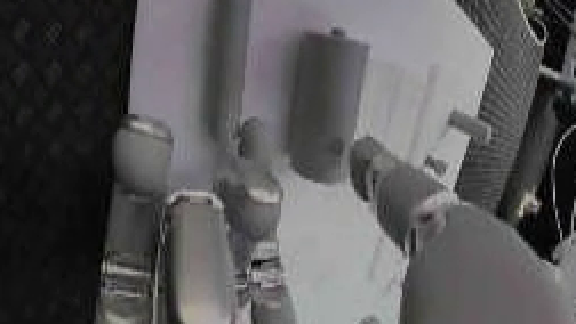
Query: the grey cylinder @ 330,67 how wide
Result: 0.032 metres
